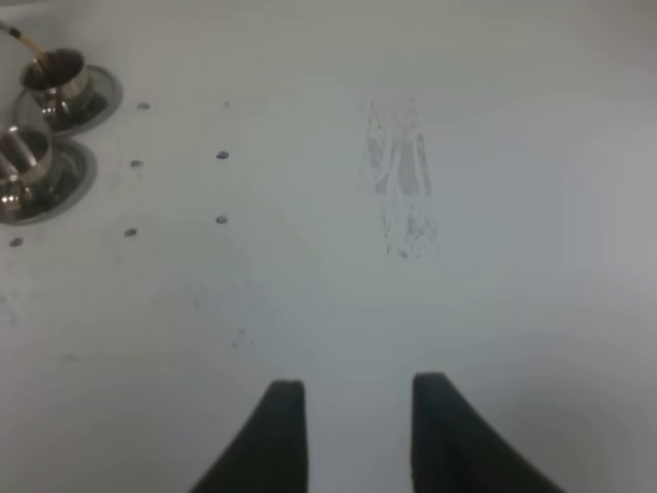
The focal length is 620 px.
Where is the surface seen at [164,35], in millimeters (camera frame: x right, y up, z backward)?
(-168, 224, -648)

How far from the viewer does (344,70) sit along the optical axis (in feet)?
1.925

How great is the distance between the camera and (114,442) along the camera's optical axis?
0.385m

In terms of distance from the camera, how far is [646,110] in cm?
51.3

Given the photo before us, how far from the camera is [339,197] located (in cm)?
49.0

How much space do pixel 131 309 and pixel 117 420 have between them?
0.271 ft

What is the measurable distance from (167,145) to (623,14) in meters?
0.445

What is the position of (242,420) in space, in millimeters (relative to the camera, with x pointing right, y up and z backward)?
(-52, -105, -386)

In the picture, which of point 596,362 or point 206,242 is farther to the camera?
point 206,242

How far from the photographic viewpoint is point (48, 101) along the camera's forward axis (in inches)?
21.65

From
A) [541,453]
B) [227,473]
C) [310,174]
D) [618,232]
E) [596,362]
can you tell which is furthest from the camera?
[310,174]

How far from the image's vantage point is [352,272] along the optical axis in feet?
1.461

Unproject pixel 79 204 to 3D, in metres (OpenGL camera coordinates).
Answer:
(-0.203, 0.038, -0.512)

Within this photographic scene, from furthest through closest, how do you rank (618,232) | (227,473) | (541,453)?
1. (618,232)
2. (541,453)
3. (227,473)

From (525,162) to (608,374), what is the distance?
0.184 metres

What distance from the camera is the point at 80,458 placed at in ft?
1.248

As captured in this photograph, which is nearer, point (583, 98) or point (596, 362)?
point (596, 362)

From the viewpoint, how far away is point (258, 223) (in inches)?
18.98

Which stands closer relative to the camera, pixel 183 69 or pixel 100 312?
pixel 100 312

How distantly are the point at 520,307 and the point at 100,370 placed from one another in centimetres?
28.4

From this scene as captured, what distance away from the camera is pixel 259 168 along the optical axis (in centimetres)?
51.8

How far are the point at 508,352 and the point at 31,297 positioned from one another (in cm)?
34.0

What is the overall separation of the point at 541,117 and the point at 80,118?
404mm
